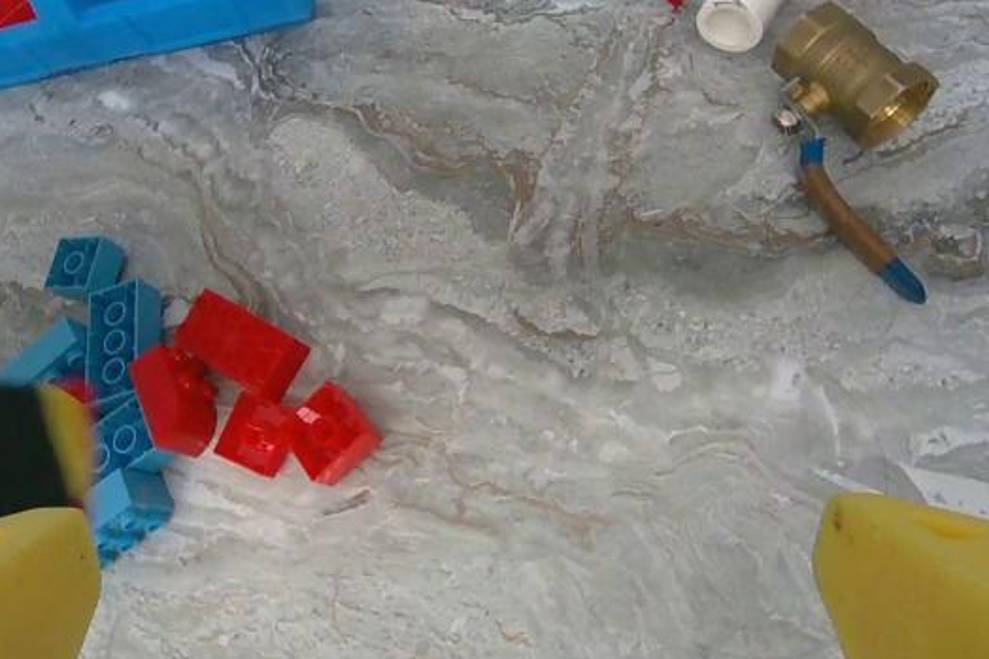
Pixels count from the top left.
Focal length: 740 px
Would a person facing the camera see the brass fitting to the left of the red lego @ (242, 346)? -> yes
If the arm reached for the image centre instead of the brass fitting, which way would it be off from the brass fitting, left or right? -> left
If the image centre were the origin and the x-axis pointed left, would the red lego @ (242, 346)'s x value be negative or positive? -> positive
